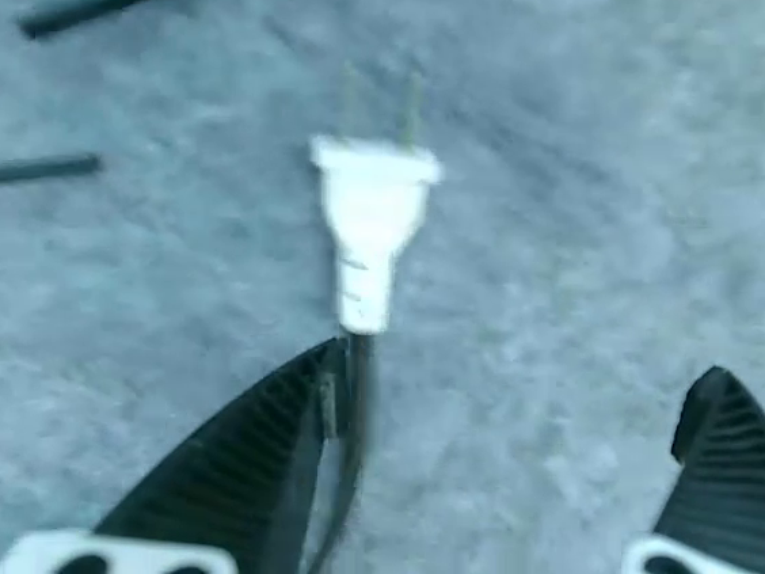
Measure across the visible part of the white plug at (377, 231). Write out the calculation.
Real size ≈ 4.3 cm
Edges: (377, 140), (377, 333)
Size in the image = 333 - 140 = 193 px
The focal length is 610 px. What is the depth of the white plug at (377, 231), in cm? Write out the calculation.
Depth = focal length · real size / size in the image = 610 · 4.3 / 193 = 13.6 cm
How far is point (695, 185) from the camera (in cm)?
12.5
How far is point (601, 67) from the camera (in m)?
0.12
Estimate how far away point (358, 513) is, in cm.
15.8
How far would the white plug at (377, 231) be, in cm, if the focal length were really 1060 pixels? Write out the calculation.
Depth = focal length · real size / size in the image = 1060 · 4.3 / 193 = 23.6 cm
